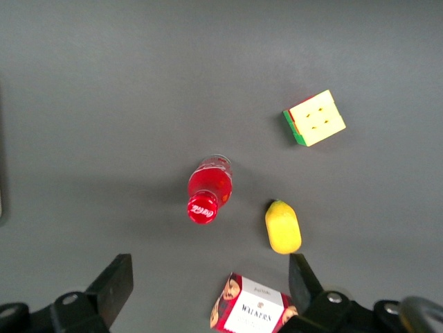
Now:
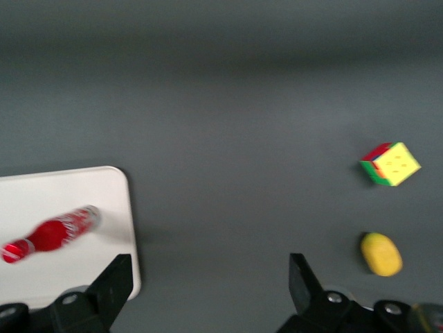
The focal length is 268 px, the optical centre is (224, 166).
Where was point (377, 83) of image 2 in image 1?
[326, 13]
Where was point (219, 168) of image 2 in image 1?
[107, 89]
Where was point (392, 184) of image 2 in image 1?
[307, 143]
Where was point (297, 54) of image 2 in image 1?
out of view
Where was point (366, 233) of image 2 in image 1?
[273, 200]
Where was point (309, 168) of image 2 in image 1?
[219, 109]
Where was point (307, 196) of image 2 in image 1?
[211, 144]
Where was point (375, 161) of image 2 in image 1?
[293, 112]
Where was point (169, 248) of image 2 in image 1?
[39, 175]
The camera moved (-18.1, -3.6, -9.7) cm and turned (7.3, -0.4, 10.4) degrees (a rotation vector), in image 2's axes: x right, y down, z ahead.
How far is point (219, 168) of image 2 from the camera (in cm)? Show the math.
Match in image 1: (107, 89)
Lens distortion: small
Corrected for the turn = (107, 89) rotated by (-7.3, 0.4, -10.4) degrees = (103, 146)
Parallax in x = 103 - 219 = -116 px
Pixels from centre = 103 - 224 = -121 px
Depth = (focal length * move right - pixels from centre * move ahead) / parallax = (268 * (-18.1) - (-121) * (-9.7)) / (-116) = (-4850.8 - 1173.7) / (-116) = -6024.5 / (-116) = 51.9 cm
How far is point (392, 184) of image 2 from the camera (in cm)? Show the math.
Match in image 1: (307, 143)
Lens distortion: small
Corrected for the turn = (307, 143) rotated by (-7.3, 0.4, -10.4) degrees = (306, 162)
Parallax in x = 306 - 392 = -86 px
Pixels from centre = 306 - 224 = 82 px
Depth = (focal length * move right - pixels from centre * move ahead) / parallax = (268 * (-18.1) - 82 * (-9.7)) / (-86) = (-4850.8 - (-795.4)) / (-86) = -4055.4 / (-86) = 47.2 cm
